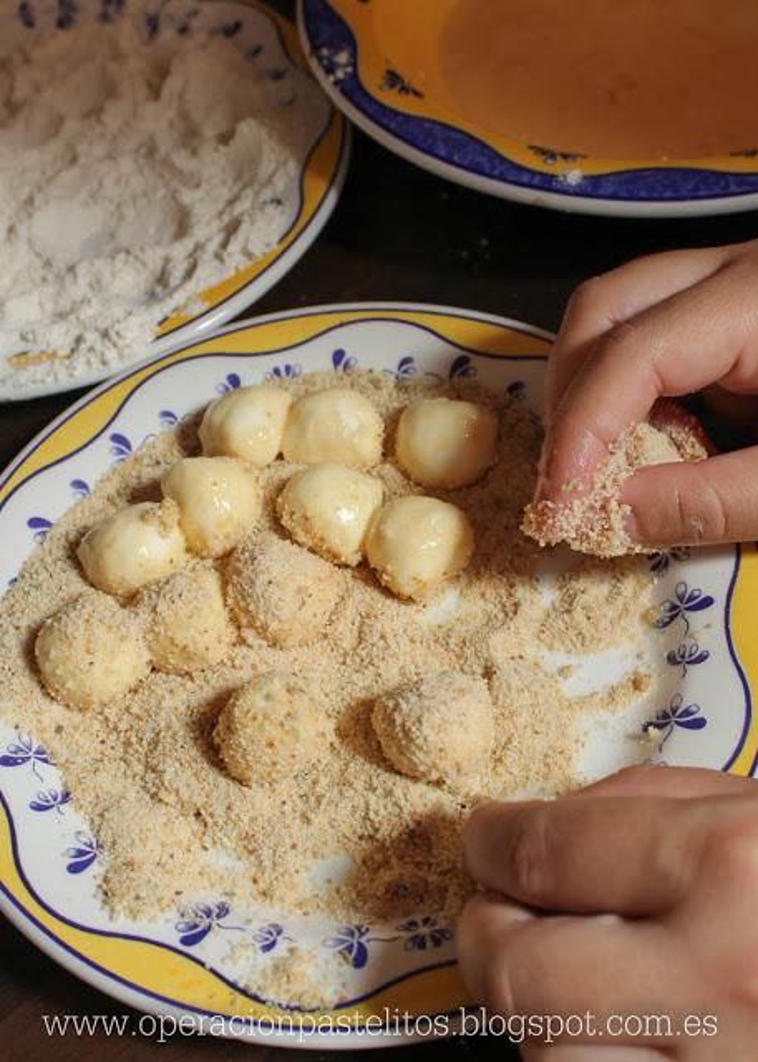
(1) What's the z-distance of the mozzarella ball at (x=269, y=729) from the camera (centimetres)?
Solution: approximately 39.4 centimeters
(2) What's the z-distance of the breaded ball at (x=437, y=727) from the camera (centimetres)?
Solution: approximately 38.9 centimeters
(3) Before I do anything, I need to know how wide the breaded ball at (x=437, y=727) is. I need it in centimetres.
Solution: approximately 2.8 centimeters
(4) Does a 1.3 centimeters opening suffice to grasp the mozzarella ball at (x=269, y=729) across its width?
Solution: no
